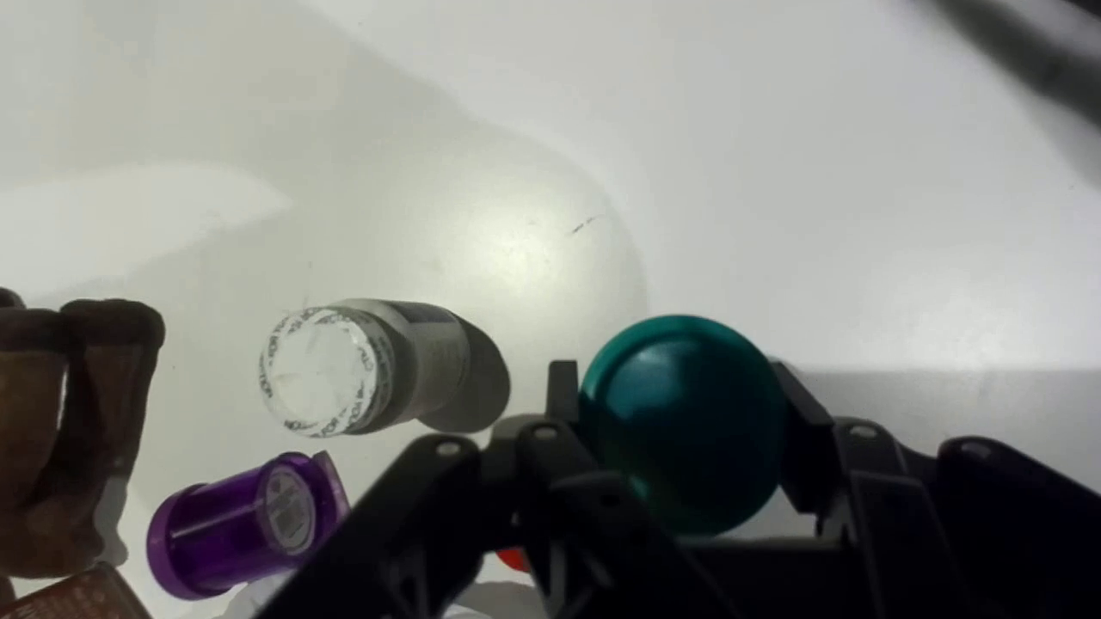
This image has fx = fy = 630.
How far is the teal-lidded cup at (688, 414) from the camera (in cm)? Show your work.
Physical span: about 5.2 cm
Edge pixels: (610, 340), (771, 494)
Apparent span = sqrt((771 - 610)^2 + (494 - 340)^2) = 223 px
Depth = focal length * physical span / apparent span = 630 * 5.2 / 223 = 14.7 cm
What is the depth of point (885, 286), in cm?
24.1
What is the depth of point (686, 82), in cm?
25.9
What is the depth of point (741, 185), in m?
0.253
